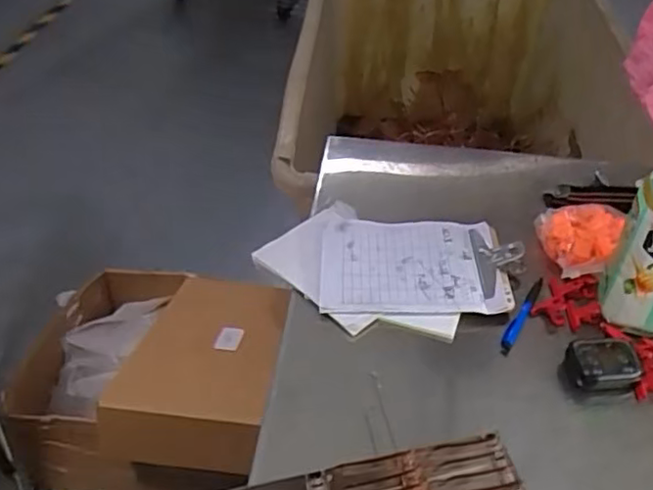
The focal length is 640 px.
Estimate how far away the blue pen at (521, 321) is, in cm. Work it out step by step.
Opposite edges: (542, 278), (501, 353)
Actual size across the view ≈ 9.7 cm
Apparent size = √((542 - 501)² + (353 - 278)²) = 85 px
Depth = focal length × actual size / apparent size = 640 × 9.7 / 85 = 73.0 cm
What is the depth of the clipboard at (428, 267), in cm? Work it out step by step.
Opposite edges: (320, 273), (507, 277)
Actual size across the view ≈ 21.9 cm
Apparent size = √((507 - 320)² + (277 - 273)²) = 187 px
Depth = focal length × actual size / apparent size = 640 × 21.9 / 187 = 75.0 cm
